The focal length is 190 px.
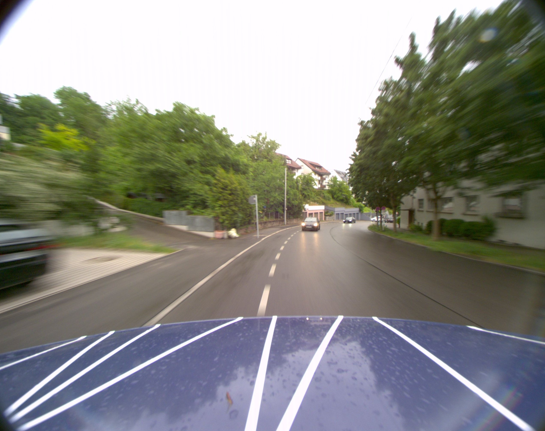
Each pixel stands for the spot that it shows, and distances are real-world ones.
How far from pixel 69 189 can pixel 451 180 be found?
53.6 feet

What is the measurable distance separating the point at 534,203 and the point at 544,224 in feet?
3.54

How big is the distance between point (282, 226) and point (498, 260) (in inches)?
793

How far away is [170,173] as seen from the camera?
582 inches

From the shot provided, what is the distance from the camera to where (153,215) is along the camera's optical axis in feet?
53.8

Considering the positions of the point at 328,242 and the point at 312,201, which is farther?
the point at 312,201

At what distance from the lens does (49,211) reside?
710cm

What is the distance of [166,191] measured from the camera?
49.3 ft

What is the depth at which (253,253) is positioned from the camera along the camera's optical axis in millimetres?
8877

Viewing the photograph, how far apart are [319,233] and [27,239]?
1657 cm

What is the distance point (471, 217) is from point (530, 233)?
15.5 ft

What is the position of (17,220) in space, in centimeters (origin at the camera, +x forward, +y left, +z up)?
(683, 875, -19)

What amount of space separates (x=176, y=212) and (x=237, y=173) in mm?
8239

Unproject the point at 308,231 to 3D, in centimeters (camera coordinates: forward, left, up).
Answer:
(2017, -372, -166)

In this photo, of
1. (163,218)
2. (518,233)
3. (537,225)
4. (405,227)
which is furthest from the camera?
(405,227)

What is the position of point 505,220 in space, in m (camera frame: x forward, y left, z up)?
(10.77, -13.15, -0.31)

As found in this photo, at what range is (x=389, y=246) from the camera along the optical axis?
1085 centimetres

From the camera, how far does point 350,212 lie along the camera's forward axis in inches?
2588

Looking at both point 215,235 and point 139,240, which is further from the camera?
point 215,235

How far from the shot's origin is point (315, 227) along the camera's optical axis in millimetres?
20840

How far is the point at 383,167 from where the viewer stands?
11.8 meters

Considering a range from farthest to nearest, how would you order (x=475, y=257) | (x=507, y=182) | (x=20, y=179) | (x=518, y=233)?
(x=518, y=233) → (x=475, y=257) → (x=20, y=179) → (x=507, y=182)

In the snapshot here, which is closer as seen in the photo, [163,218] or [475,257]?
[475,257]
